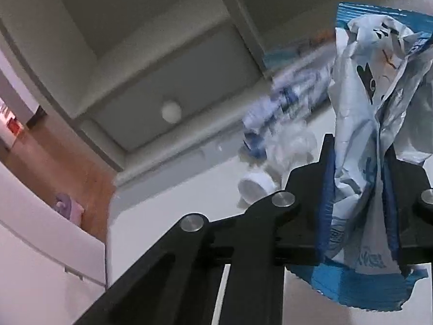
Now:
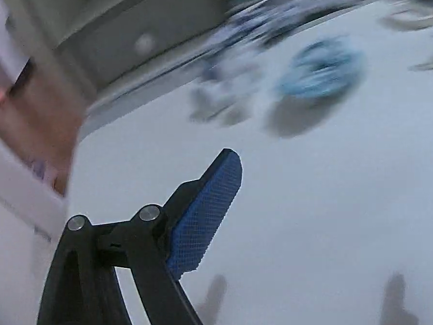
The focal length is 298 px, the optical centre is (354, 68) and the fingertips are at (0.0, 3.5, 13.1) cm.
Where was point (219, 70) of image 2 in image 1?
[265, 148]
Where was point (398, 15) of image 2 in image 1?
out of view
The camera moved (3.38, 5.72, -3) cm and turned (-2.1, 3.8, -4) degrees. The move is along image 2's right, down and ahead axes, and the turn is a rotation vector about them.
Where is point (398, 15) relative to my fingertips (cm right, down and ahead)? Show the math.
In image 1: out of view, so can't triangulate
Depth by eye ≈ 32.9 cm
Right of the camera ≈ 5.0 cm
Down from the camera ≈ -6.0 cm
From the fingertips = (right, down, depth) − fingertips = (5.0, -6.0, 32.9) − (0.0, 3.5, 13.1) = (5.0, -9.5, 19.8) cm
Would closing now pinch that exact spot? no
